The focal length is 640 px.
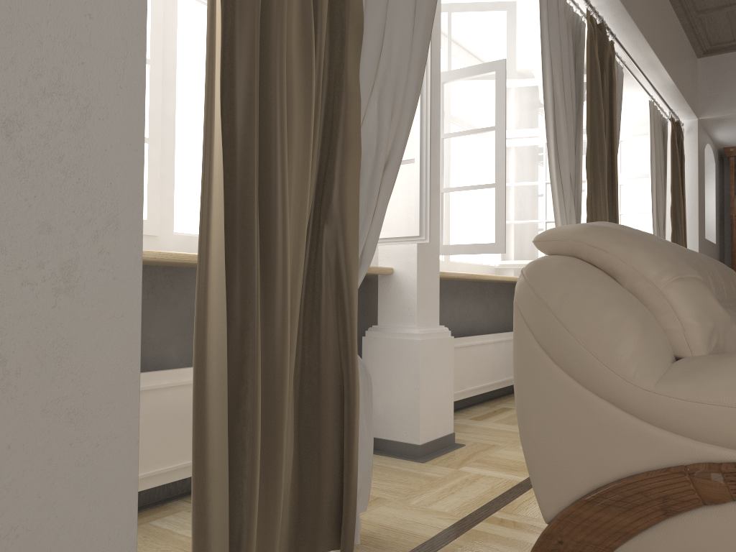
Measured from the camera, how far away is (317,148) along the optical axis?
1.56 m

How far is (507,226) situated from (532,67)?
1.13 m

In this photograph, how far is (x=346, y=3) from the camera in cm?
163

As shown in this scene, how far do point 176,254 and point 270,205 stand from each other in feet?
1.98

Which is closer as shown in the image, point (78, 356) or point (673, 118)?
point (78, 356)

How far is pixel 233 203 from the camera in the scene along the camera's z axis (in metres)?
1.32

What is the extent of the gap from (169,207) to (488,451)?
1680mm

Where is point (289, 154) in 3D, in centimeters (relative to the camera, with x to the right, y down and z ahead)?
(-17, -27, 142)

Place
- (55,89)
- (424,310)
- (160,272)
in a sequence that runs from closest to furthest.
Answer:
(55,89) → (160,272) → (424,310)

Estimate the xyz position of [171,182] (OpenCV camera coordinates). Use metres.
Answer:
(-0.70, -0.33, 2.27)

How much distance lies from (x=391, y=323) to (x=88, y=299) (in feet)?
6.40

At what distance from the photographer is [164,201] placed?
7.35ft

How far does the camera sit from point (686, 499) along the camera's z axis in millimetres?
1393

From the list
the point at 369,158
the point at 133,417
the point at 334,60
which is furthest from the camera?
the point at 369,158

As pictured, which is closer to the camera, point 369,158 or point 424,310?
point 369,158

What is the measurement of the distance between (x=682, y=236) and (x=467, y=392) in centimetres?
276

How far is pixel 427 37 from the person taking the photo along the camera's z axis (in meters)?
2.08

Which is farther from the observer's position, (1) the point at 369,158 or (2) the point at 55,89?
(1) the point at 369,158

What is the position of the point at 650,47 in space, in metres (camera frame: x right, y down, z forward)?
(1.84, -1.49, 4.14)

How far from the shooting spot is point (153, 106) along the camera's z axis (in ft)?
7.20

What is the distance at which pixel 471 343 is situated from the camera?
3708 millimetres

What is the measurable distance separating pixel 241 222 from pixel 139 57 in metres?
0.41

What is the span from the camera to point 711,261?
2511 millimetres
